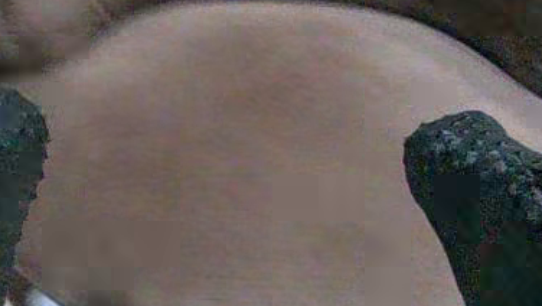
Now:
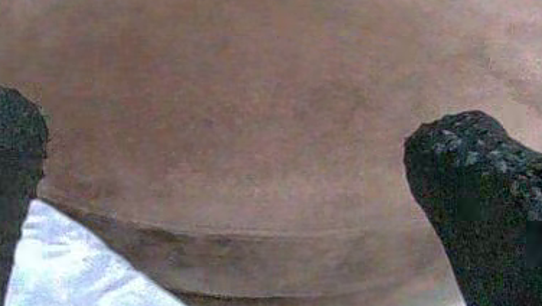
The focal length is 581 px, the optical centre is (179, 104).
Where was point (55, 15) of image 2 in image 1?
[95, 122]
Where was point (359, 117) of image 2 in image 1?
[374, 264]
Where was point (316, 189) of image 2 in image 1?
out of view
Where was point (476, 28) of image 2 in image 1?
hidden
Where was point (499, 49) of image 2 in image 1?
hidden
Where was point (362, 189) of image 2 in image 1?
out of view
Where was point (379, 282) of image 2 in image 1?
out of view
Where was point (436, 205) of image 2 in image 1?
on the gripper
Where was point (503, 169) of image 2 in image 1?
on the gripper
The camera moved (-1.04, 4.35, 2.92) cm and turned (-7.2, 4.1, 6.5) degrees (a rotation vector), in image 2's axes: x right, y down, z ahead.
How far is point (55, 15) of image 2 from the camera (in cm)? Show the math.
In image 1: (95, 122)
Lens distortion: small
With the camera's turn undone = (95, 122) rotated by (7.2, -4.1, -6.5) degrees = (50, 61)
Parallax in y = 61 - 15 = 46 px
Pixels from centre = 61 - 104 = -43 px
Depth = (focal length * move down - pixels from centre * move ahead) / parallax = (581 * 4.35 - (-43) * 2.92) / 46 = (2527.35 - (-125.56)) / 46 = 2652.91 / 46 = 57.7 cm
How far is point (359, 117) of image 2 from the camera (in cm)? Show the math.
In image 1: (374, 264)
Lens distortion: small
With the camera's turn undone = (374, 264) rotated by (7.2, -4.1, -6.5) degrees = (337, 166)
Parallax in y = 166 - 117 = 49 px
Pixels from centre = 166 - 104 = 62 px
Depth = (focal length * move down - pixels from centre * move ahead) / parallax = (581 * 4.35 - 62 * 2.92) / 49 = (2527.35 - 181.04) / 49 = 2346.31 / 49 = 47.9 cm
